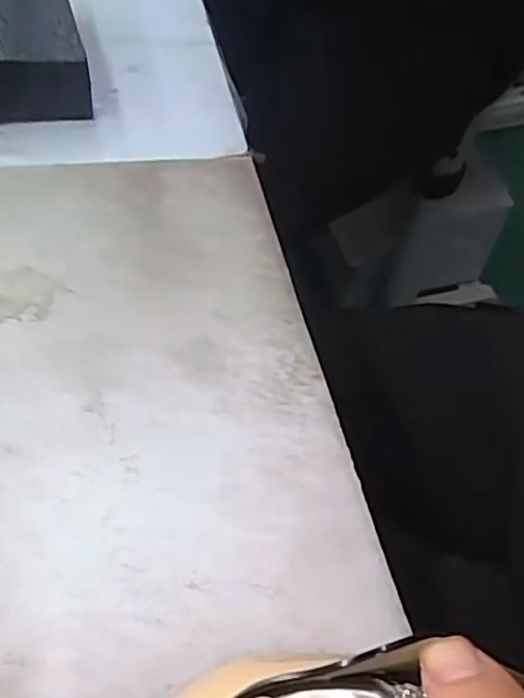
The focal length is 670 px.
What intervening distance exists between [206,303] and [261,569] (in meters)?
0.122

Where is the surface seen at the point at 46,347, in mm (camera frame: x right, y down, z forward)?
(-92, 1, 283)

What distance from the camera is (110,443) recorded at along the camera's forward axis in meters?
0.258

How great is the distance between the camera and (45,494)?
242mm

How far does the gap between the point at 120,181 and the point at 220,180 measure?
1.94 inches

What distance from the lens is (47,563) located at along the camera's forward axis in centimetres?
22.8

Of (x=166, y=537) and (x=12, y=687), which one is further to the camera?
(x=166, y=537)

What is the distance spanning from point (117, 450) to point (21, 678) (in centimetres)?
9.0

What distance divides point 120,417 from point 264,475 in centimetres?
6.3

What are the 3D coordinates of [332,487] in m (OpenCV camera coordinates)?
(0.027, 0.055, 0.255)

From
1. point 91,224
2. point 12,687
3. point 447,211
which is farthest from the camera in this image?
point 447,211

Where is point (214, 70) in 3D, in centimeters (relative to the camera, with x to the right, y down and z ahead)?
(-2.8, -15.1, 40.5)

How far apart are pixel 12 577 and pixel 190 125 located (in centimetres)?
25.6

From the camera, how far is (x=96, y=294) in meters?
0.304

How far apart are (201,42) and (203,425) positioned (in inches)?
10.03

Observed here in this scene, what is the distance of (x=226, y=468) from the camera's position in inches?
10.02

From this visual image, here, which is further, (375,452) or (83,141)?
(375,452)

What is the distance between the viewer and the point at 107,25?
0.410 metres

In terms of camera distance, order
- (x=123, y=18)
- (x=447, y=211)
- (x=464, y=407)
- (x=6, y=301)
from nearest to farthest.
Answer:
(x=6, y=301), (x=123, y=18), (x=464, y=407), (x=447, y=211)

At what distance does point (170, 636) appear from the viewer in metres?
0.217

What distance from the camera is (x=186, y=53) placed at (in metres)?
0.413

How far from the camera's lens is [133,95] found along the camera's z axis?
386 mm

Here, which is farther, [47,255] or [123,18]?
[123,18]
